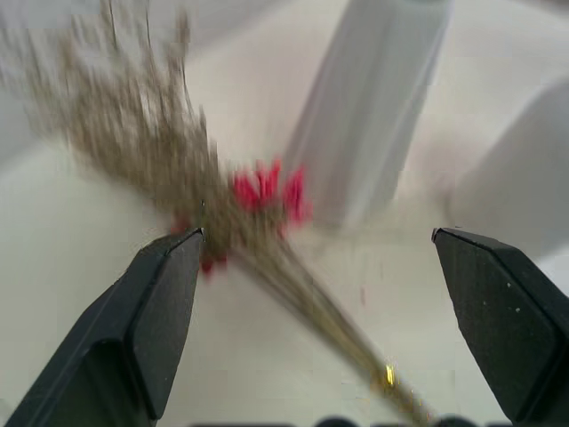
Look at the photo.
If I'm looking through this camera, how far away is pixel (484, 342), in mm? Approximately 78 mm
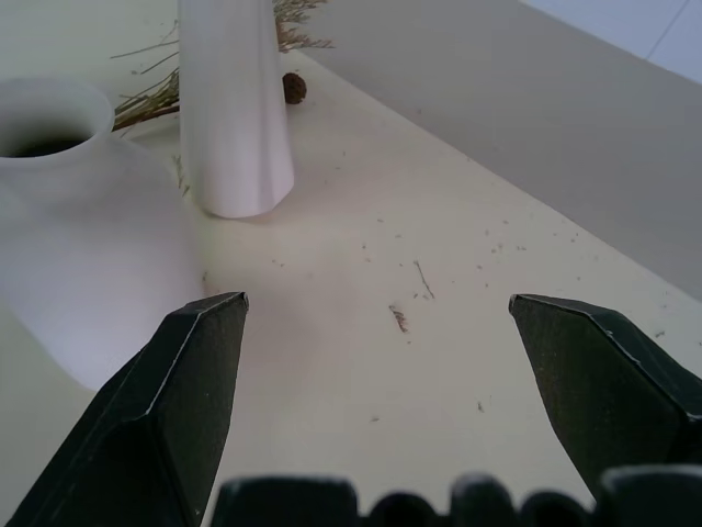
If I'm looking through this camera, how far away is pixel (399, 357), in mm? Approximately 262 mm
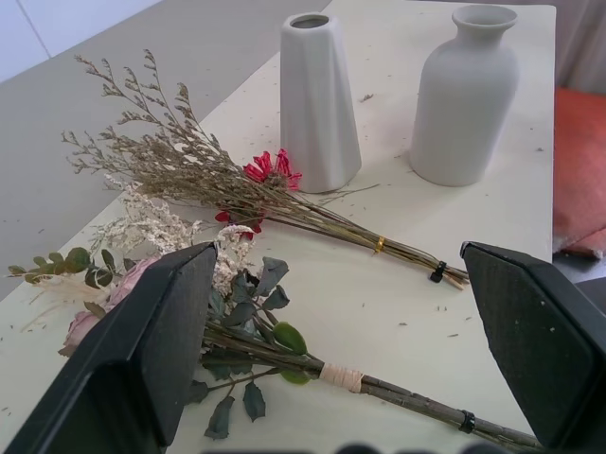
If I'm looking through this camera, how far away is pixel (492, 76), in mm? Approximately 277 mm
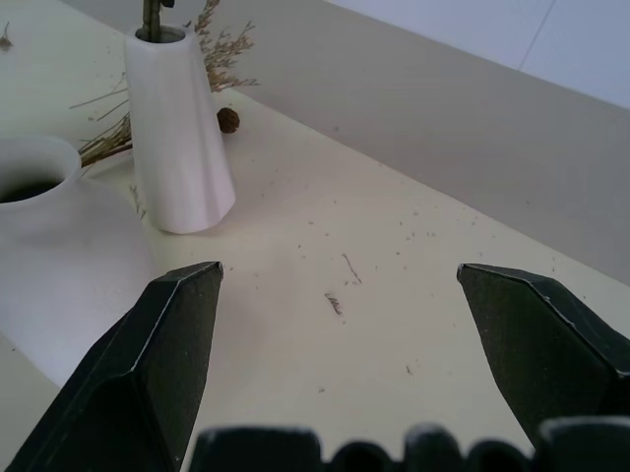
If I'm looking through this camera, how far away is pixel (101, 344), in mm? Approximately 63 mm
